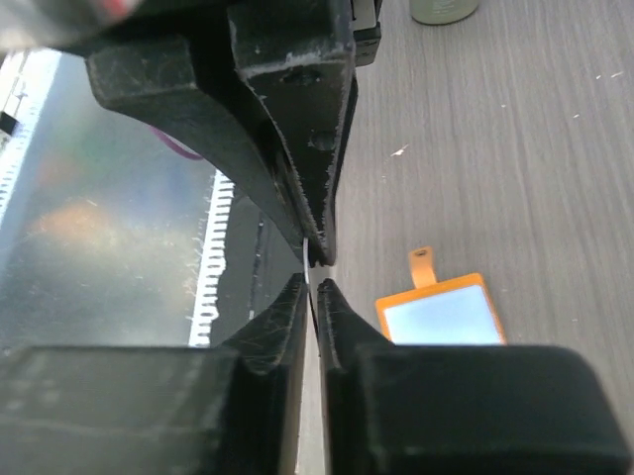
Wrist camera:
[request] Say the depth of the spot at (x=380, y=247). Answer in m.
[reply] The camera is 0.409 meters from the spot at (x=380, y=247).
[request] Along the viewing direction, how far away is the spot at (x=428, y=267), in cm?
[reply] 38.3 centimeters or so.
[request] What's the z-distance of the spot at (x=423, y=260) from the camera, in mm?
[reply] The spot at (x=423, y=260) sits about 374 millimeters away.
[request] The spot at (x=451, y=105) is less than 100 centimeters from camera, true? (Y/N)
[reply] Y
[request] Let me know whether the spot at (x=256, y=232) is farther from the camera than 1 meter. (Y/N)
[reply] N
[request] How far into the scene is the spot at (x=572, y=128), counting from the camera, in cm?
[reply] Roughly 40.4 centimeters from the viewpoint.
